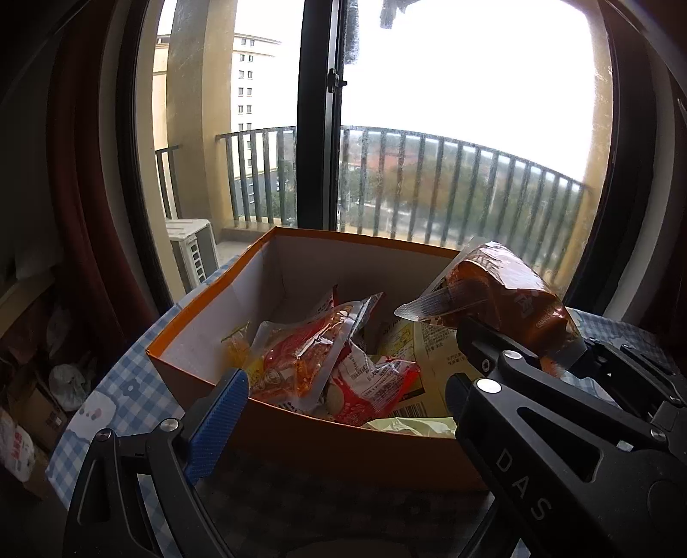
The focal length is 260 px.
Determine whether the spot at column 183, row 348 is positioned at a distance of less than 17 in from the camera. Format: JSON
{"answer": true}
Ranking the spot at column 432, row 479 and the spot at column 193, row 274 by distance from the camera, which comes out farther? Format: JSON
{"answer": "spot at column 193, row 274"}
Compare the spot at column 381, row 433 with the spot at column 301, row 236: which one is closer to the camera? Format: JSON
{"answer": "spot at column 381, row 433"}
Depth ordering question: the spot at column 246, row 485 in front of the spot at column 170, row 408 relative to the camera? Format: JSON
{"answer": true}
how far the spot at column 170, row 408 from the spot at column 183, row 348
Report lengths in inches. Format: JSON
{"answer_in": 4.3}
